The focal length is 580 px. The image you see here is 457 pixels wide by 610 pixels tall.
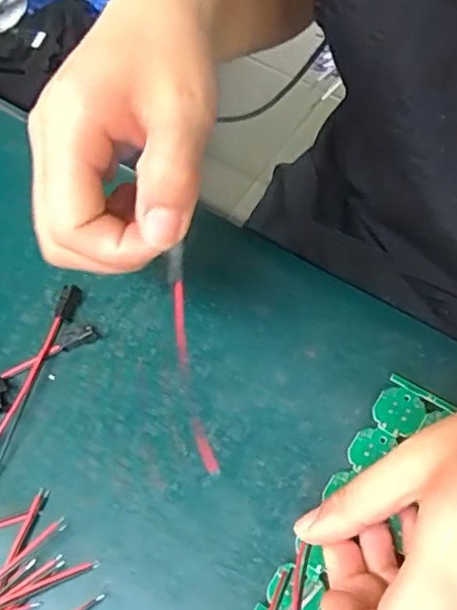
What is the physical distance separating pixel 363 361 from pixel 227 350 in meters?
0.066

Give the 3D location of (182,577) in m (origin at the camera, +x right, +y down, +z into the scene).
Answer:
(-0.020, 0.117, 0.241)

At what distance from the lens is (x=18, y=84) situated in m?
0.849

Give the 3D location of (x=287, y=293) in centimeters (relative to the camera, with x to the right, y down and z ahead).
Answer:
(3.0, -0.5, 29.6)

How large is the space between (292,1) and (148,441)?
25.9 cm

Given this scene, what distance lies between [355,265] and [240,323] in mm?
148

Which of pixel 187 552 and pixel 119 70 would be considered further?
pixel 187 552

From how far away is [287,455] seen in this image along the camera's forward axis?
0.854 ft

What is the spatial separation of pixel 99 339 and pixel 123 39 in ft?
0.445

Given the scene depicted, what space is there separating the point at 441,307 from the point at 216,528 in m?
0.218

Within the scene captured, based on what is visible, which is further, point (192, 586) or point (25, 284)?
point (25, 284)

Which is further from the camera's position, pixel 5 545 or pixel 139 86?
pixel 5 545

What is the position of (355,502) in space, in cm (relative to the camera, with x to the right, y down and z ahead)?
(4.8, 7.5, 21.2)

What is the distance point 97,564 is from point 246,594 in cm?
6.6

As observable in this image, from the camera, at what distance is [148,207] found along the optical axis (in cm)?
21.3

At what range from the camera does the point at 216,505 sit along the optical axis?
253mm

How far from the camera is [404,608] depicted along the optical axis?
0.516ft

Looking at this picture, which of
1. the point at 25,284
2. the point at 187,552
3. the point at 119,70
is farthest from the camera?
the point at 25,284

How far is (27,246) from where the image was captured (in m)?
0.330

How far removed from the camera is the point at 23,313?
31.2 centimetres

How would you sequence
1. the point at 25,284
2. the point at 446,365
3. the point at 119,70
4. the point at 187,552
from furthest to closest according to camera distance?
the point at 25,284 > the point at 446,365 > the point at 187,552 > the point at 119,70

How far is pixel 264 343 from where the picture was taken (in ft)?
0.944

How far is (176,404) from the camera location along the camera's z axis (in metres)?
0.278
